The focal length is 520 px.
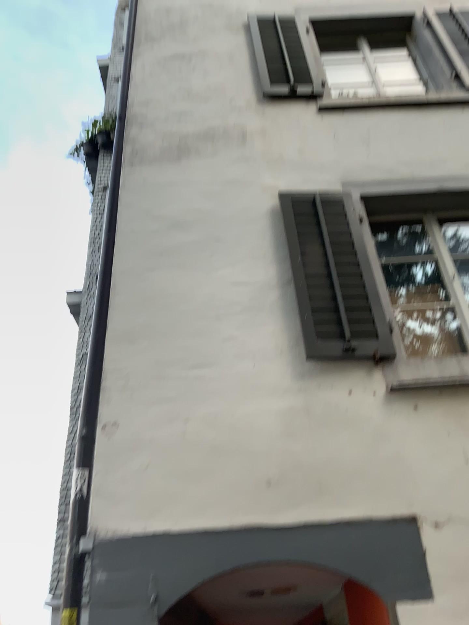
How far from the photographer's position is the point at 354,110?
4457 millimetres

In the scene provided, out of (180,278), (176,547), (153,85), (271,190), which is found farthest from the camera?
(153,85)

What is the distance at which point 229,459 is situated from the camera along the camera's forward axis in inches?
112

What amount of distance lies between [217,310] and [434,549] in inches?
70.6

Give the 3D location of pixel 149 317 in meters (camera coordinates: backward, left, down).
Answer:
(-3.35, 0.55, 0.04)

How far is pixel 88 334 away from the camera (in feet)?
11.3

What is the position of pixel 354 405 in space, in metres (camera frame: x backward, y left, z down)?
(-2.98, -0.68, 0.54)

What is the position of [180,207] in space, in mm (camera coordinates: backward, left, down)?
(-3844, 403, -762)

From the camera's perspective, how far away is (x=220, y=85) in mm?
4664

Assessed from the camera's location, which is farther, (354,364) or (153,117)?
(153,117)

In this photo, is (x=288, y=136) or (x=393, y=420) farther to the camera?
(x=288, y=136)

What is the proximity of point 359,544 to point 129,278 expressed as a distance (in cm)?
213

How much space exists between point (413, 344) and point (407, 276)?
173 centimetres

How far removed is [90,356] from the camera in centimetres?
331

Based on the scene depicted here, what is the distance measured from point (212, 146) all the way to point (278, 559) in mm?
3034

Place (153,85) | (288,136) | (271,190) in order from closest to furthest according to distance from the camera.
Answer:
(271,190) < (288,136) < (153,85)

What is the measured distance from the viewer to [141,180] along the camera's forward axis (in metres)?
4.02

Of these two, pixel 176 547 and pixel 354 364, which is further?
pixel 354 364

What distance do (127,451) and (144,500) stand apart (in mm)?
287

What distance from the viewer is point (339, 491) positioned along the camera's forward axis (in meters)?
2.73

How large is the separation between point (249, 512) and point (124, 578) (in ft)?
2.23

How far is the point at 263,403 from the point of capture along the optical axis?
9.83ft

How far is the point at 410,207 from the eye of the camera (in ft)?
13.2
